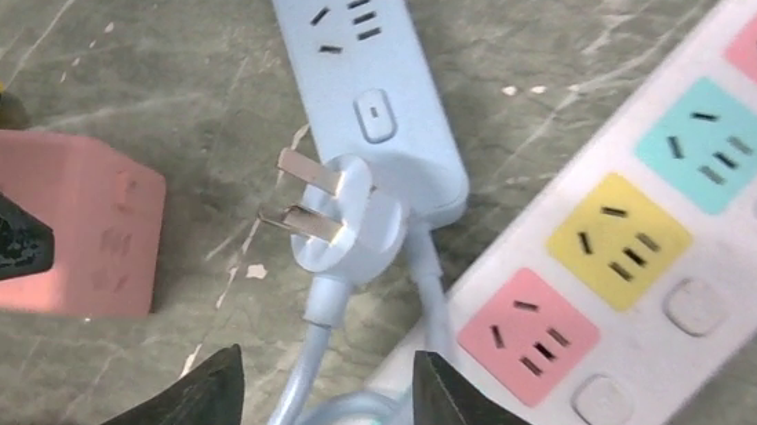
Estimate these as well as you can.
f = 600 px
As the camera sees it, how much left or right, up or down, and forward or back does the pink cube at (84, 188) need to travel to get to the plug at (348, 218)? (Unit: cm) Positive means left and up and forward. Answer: [-8.4, -1.2, -1.6]
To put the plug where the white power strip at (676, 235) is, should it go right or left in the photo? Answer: right
